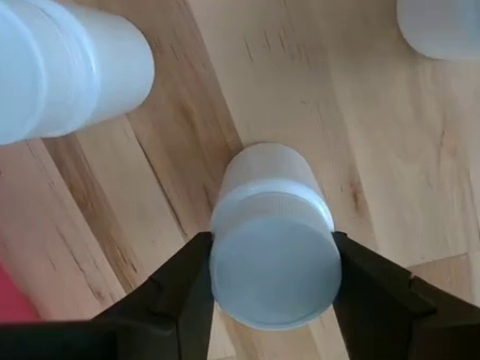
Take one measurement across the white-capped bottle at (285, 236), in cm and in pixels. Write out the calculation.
Physical size ≈ 3.1 cm
Endpoints: (214, 236), (332, 236)
Apparent size = 332 - 214 = 118 px
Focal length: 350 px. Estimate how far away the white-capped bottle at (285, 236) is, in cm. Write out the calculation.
Distance = focal length · physical size / apparent size = 350 · 3.1 / 118 = 9.2 cm
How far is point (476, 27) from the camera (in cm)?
8.6
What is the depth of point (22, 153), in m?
0.165
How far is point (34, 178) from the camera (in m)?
0.170
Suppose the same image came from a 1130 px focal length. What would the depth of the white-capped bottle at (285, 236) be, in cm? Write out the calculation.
Distance = focal length · physical size / apparent size = 1130 · 3.1 / 118 = 29.7 cm
